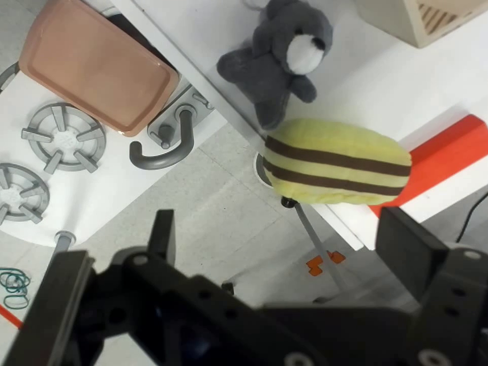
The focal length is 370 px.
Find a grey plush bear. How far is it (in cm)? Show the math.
Pixel: (266, 67)
Edges: (253, 35), (316, 90)
Apparent span = √((316 − 253)² + (90 − 35)²) = 84 px
Physical span ≈ 4.5 cm
Depth = focal length × physical span ÷ apparent span = 370 × 4.5 ÷ 84 = 19.8 cm
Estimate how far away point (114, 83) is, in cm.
61.2
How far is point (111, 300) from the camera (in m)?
0.112
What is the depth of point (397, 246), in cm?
14.5
